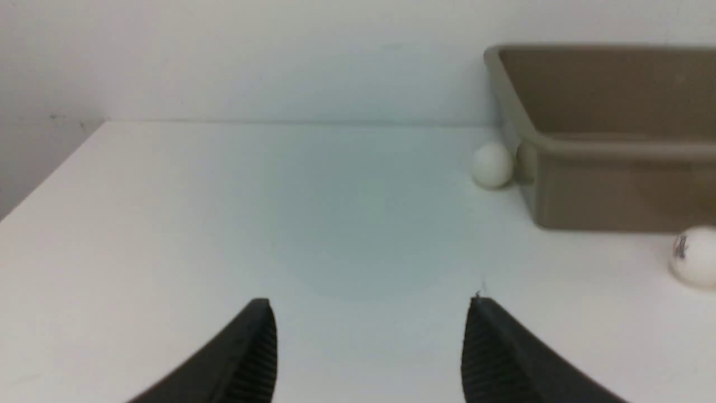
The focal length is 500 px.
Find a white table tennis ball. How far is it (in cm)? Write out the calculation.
Location: (493, 163)
Edges: (492, 142), (492, 188)
Size in pixels = 188 - 142 = 46 px
Actual size: about 4.3 cm
Distance = focal length * actual size / size in pixels = 500 * 4.3 / 46 = 46.7 cm
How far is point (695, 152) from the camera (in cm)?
34.6
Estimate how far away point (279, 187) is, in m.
0.484
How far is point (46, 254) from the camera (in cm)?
39.8
